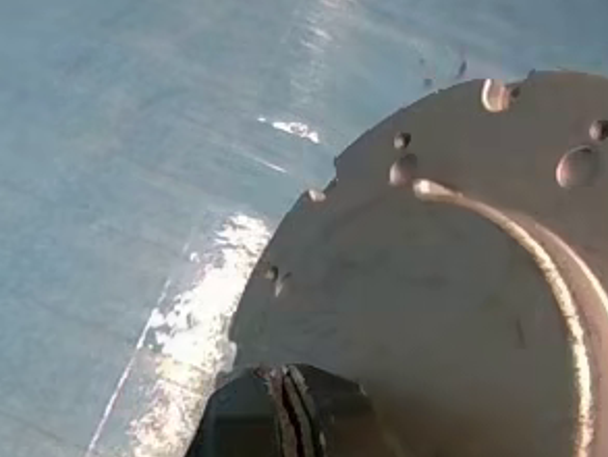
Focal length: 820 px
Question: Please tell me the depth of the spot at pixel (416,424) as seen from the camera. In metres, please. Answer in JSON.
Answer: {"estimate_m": 0.100}

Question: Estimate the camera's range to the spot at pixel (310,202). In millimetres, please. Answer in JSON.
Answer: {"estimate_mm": 139}

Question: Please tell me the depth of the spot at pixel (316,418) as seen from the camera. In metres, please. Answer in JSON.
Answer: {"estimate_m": 0.077}

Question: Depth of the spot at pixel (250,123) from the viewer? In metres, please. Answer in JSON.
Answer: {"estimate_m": 0.290}

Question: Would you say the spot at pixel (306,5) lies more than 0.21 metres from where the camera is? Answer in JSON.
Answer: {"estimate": true}

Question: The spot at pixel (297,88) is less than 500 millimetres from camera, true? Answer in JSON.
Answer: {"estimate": true}

